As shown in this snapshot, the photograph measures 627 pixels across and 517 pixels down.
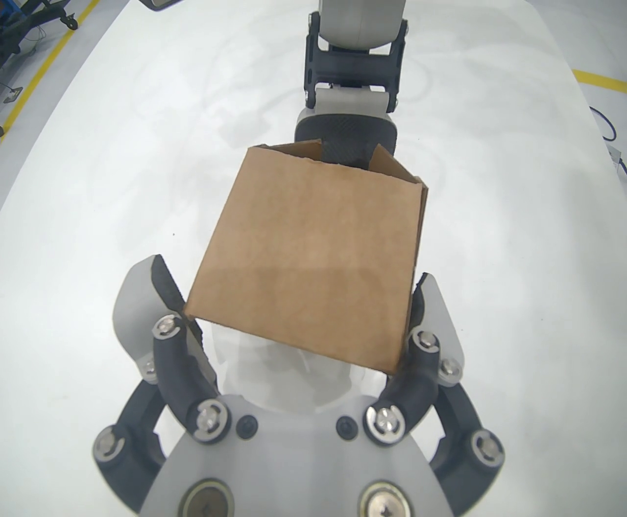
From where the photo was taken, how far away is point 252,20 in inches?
10.33

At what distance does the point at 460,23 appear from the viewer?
10.04 inches

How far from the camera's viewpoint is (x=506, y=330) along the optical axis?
0.509 feet

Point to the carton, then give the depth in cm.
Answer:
(314, 254), 9.0 cm

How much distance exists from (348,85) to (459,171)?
13.4 cm

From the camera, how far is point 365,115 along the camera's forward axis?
122mm

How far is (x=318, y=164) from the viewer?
0.345 feet

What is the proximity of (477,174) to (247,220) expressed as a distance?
206 millimetres

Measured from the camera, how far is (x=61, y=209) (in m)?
0.196

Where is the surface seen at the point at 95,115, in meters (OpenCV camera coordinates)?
(-0.213, -0.153, 0.227)

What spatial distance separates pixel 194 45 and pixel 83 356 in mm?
332

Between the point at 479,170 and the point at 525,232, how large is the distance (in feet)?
0.208

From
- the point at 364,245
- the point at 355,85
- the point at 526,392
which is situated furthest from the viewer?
the point at 526,392

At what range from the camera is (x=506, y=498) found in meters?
0.124

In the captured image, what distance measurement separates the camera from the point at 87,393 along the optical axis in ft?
0.495

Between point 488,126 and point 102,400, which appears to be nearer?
point 102,400

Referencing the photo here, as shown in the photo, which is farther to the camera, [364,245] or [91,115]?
[91,115]

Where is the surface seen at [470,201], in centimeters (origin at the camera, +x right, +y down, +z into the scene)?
(13.9, -4.9, 18.5)
